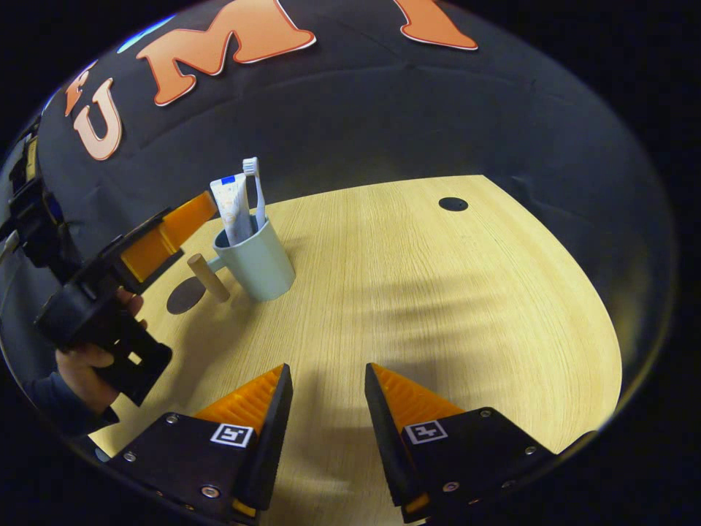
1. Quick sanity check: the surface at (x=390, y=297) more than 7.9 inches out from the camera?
Yes.
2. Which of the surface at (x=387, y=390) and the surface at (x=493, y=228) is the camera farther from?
The surface at (x=493, y=228).
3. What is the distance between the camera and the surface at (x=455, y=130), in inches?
15.6 inches.
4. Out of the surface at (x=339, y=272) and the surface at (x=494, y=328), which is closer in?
The surface at (x=494, y=328).
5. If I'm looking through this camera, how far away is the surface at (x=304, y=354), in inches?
8.8 inches.
